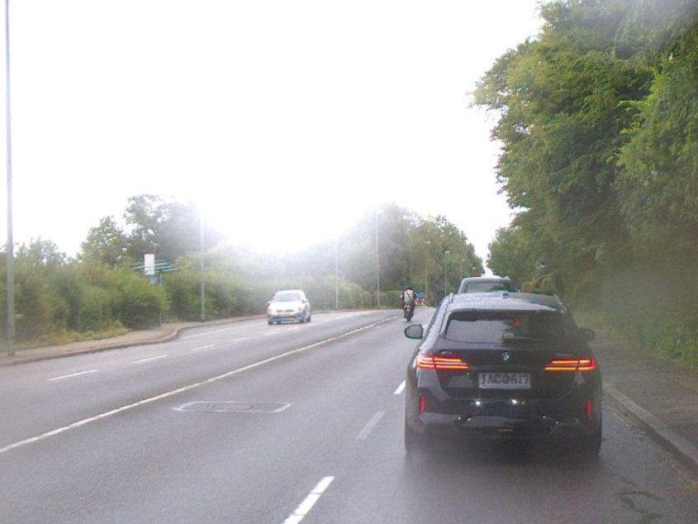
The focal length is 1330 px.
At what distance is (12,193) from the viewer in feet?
116

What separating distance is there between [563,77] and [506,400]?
21.5 m

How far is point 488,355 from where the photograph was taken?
11.6 metres

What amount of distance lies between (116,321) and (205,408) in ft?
118

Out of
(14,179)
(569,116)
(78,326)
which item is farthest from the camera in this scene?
(78,326)

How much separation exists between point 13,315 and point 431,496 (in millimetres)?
25222

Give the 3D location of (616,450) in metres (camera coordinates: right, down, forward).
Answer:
(2.32, 1.56, 11.39)

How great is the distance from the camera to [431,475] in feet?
37.8

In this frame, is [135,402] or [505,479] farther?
[135,402]

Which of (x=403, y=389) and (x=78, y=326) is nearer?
(x=403, y=389)

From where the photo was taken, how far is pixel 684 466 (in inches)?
455

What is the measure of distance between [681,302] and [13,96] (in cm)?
1953

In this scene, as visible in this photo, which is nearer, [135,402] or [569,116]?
[135,402]

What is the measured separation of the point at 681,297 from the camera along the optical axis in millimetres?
23217

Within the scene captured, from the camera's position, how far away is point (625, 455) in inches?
450

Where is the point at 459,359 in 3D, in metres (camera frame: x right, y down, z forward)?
(0.96, 0.80, 11.56)

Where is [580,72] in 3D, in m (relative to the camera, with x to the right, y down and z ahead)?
(5.50, -4.33, 31.54)

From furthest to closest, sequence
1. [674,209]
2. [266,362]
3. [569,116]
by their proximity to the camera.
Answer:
[569,116] > [266,362] > [674,209]

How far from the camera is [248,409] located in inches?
683

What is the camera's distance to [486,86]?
195 ft

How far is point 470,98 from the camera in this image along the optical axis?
58.0 metres

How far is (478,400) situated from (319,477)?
59.3 inches

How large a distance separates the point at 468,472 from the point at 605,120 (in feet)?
64.8
